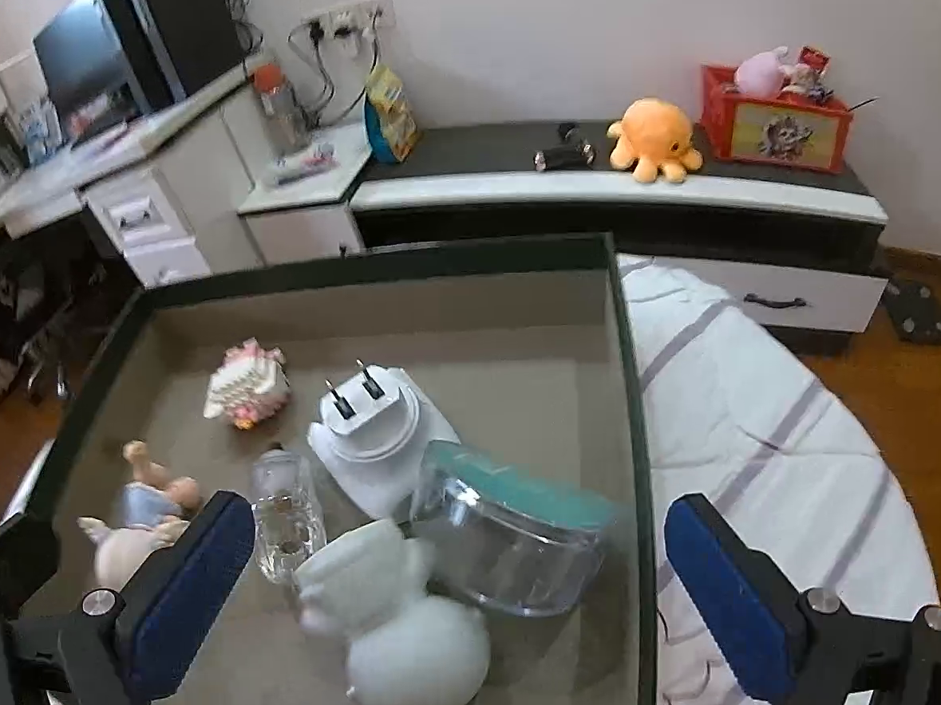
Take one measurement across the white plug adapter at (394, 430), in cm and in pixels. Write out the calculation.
Actual size ≈ 4.7 cm
Edges: (335, 480), (430, 401)
Size in pixels = √((430 − 335)² + (480 − 401)²) = 124 px
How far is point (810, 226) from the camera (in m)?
0.786
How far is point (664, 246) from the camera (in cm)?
92.1
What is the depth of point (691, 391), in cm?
20.8
